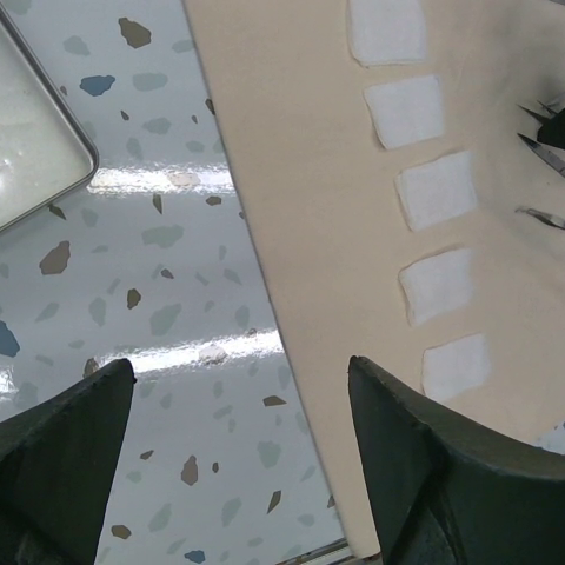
Along where the gripper points, the separation between its tips and the tan cloth at column 553, row 306 is 19.4 centimetres.
The arm's lateral step to align the jaws with the tan cloth at column 553, row 306 is 28.6 centimetres right.
